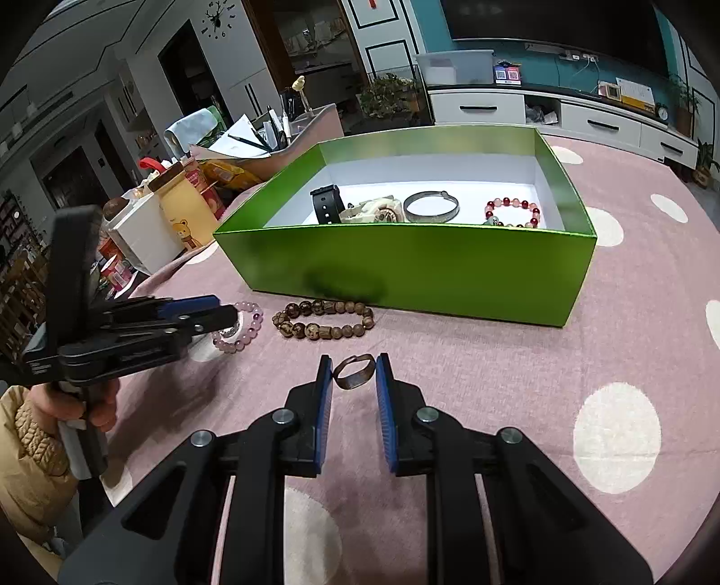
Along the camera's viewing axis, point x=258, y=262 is 0.221 metres out.
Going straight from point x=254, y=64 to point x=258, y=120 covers 2.388 metres.
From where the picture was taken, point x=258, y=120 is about 0.510 metres away.
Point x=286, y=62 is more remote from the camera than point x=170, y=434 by 1.794 metres.
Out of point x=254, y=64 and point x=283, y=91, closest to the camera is point x=283, y=91.
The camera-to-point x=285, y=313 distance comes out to 0.222 metres.
